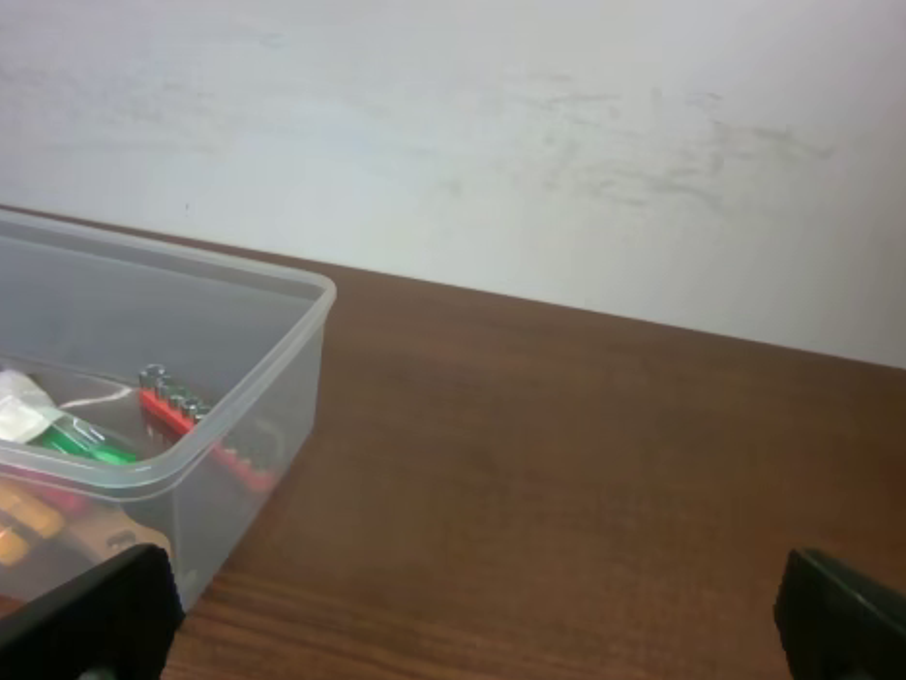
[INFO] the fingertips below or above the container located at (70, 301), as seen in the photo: below
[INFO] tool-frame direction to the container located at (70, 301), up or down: down
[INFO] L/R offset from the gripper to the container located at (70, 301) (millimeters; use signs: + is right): -255
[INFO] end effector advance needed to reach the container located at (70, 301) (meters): 0.30
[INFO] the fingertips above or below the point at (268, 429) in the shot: below
